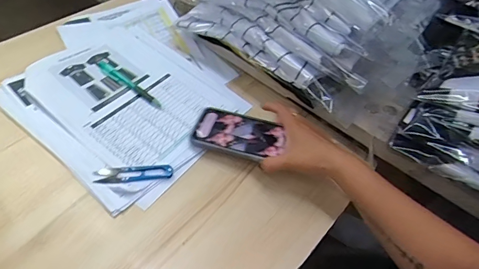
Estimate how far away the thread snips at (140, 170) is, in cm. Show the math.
Edges: (96, 175), (173, 171)
True size across the line of sight ≈ 10.7 cm
Apparent size = sqrt((173 - 96)^2 + (175 - 171)^2) = 77 px
Focal length ≈ 390 px
Distance from the camera = focal length * true size / apparent size = 390 * 10.7 / 77 = 54.2 cm
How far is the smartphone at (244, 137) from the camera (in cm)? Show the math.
Edges: (195, 124), (284, 146)
True size across the line of sight ≈ 13.7 cm
Apparent size = sqrt((284 - 195)^2 + (146 - 124)^2) = 92 px
Distance from the camera = focal length * true size / apparent size = 390 * 13.7 / 92 = 58.1 cm
